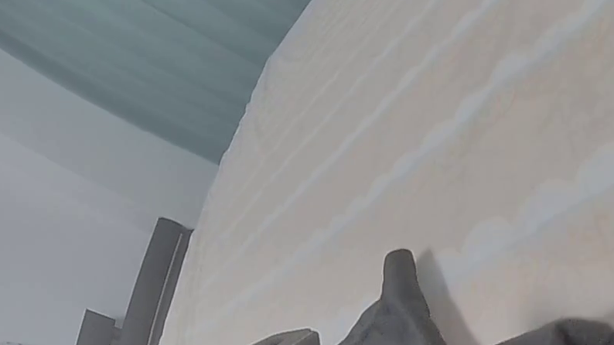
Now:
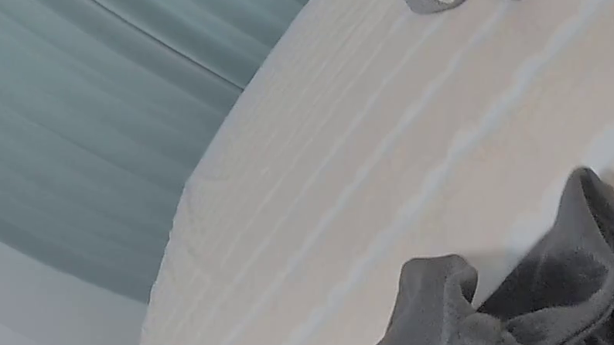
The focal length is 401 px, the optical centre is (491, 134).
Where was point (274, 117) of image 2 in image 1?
[348, 5]
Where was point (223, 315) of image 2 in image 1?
[267, 198]
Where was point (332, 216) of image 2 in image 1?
[369, 123]
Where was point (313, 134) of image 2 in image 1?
[374, 29]
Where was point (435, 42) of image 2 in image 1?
out of view
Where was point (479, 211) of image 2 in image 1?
[507, 160]
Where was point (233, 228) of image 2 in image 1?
[292, 113]
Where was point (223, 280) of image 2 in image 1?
[274, 164]
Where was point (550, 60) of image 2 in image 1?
out of view
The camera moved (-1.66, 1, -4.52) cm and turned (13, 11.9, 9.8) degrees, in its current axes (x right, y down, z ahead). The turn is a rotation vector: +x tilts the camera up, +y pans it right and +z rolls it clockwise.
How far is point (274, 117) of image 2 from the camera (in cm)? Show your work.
Same point in image 1: (348, 5)
Lens distortion: too large to triangulate
Estimated depth ≈ 63.3 cm
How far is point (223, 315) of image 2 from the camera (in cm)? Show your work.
Same point in image 1: (267, 198)
Lens distortion: too large to triangulate
Estimated depth ≈ 39.9 cm
